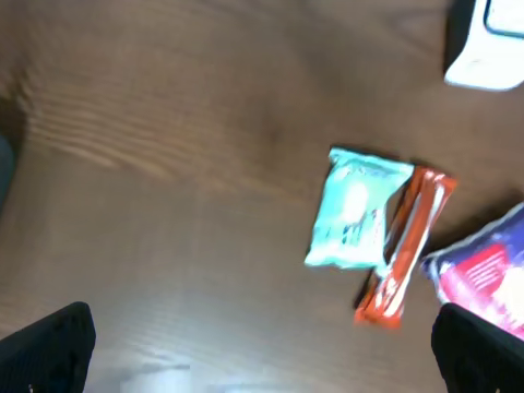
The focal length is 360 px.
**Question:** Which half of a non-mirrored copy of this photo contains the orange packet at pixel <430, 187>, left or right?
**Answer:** right

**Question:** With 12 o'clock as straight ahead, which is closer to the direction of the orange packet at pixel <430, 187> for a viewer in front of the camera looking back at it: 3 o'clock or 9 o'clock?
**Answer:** 9 o'clock

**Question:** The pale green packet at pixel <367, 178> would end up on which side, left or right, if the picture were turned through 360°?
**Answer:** right

